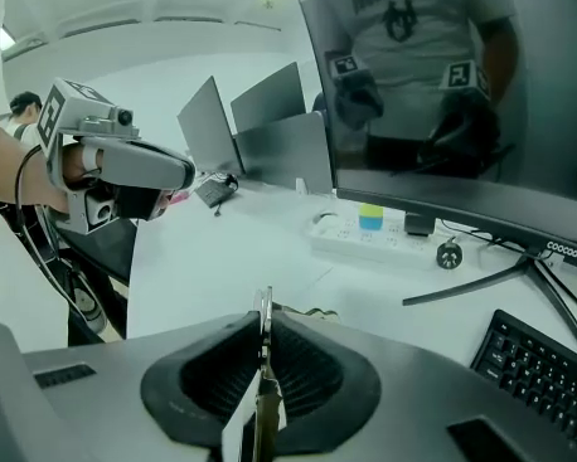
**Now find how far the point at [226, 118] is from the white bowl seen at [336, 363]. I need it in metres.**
not in this picture

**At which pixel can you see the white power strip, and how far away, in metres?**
[369, 237], 0.325 meters

